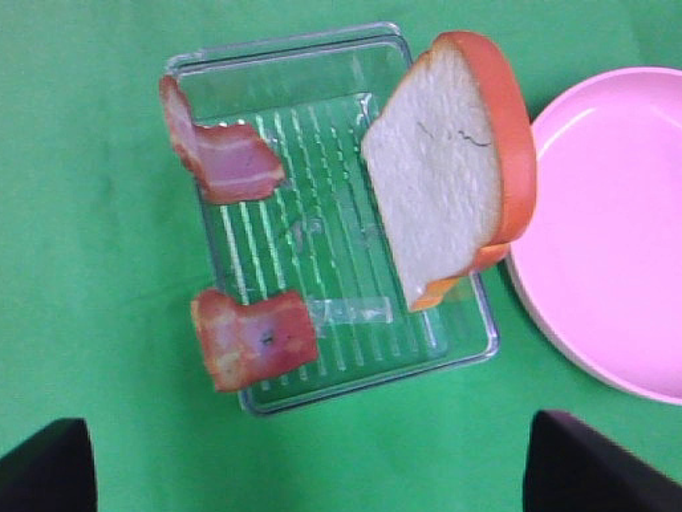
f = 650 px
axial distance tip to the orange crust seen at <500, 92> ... 0.173 meters
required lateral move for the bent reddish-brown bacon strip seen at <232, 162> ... left
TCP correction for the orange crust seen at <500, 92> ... right by 0.080 meters, then up by 0.053 meters
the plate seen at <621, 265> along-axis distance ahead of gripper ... 0.280 meters
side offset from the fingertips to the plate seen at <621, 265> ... right by 0.197 meters
